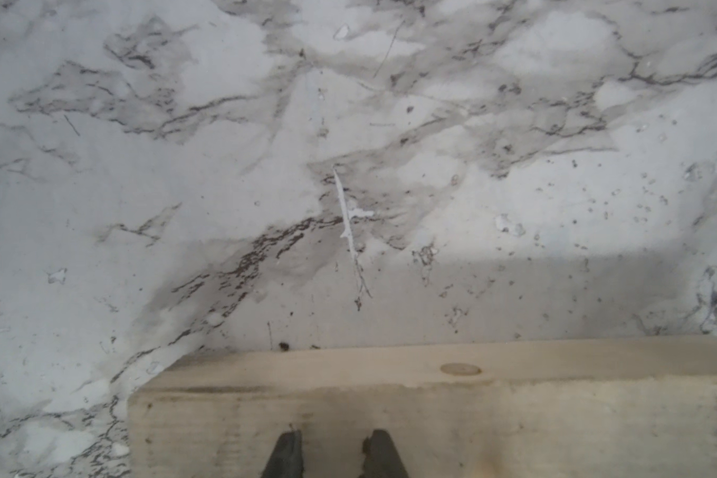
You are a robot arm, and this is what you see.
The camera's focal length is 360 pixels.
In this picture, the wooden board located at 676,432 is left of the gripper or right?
For the wooden board located at 676,432, it's right.
